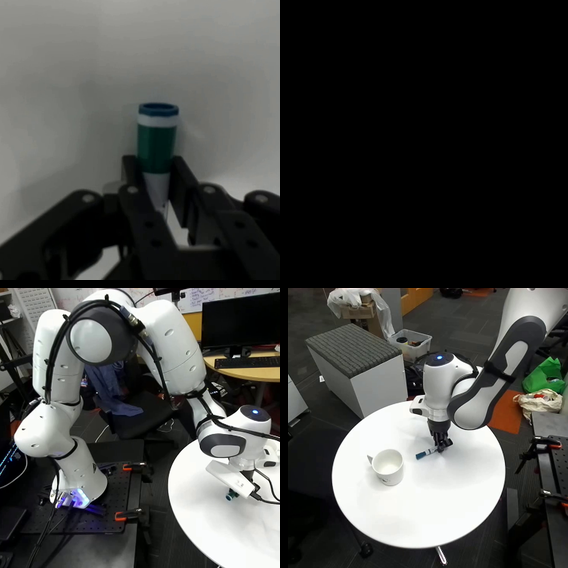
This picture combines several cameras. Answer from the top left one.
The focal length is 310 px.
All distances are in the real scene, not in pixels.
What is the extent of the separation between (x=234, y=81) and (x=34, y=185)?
122 mm

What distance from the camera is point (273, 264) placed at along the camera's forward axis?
84 mm

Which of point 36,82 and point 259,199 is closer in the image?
point 259,199

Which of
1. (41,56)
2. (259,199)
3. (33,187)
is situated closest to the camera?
(259,199)

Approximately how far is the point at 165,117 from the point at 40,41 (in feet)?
0.234

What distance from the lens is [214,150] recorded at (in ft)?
0.597

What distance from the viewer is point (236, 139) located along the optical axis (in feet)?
0.596

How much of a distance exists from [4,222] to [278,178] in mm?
163

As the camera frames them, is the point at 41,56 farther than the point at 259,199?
Yes

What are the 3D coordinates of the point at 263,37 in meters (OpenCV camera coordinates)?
(0.060, -0.050, 0.164)

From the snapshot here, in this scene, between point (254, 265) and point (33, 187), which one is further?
point (33, 187)

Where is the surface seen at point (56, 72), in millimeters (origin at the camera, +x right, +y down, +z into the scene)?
(-42, -34, 154)

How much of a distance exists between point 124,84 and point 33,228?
0.089 metres

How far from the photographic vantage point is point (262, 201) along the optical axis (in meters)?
0.125

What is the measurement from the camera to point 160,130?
153 millimetres

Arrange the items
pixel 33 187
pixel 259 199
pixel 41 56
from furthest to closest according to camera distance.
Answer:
pixel 33 187 → pixel 41 56 → pixel 259 199

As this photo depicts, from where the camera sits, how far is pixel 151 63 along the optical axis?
160 millimetres

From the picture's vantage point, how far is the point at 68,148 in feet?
0.552

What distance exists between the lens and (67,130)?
165 millimetres

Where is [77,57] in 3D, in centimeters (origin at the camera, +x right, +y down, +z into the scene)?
(-3.1, -4.1, 15.3)

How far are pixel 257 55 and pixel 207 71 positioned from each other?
0.084ft

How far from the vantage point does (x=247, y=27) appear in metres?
0.161

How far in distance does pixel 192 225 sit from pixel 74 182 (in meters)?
0.072
